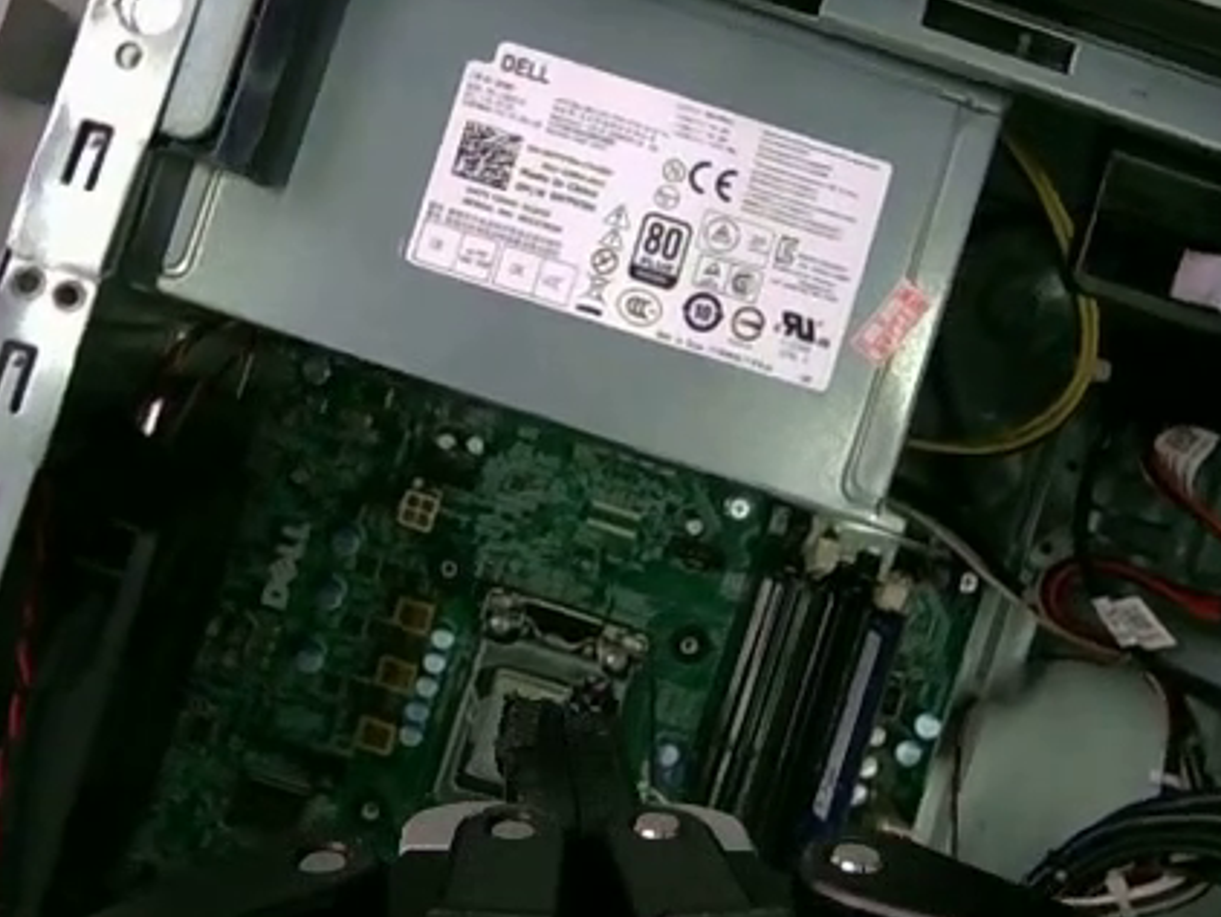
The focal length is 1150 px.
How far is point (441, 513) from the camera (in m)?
0.341
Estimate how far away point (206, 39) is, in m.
0.188
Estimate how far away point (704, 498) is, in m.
0.344
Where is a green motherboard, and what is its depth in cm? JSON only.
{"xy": [447, 559], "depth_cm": 34.0}
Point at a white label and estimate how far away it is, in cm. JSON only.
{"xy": [620, 203], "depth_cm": 20.2}
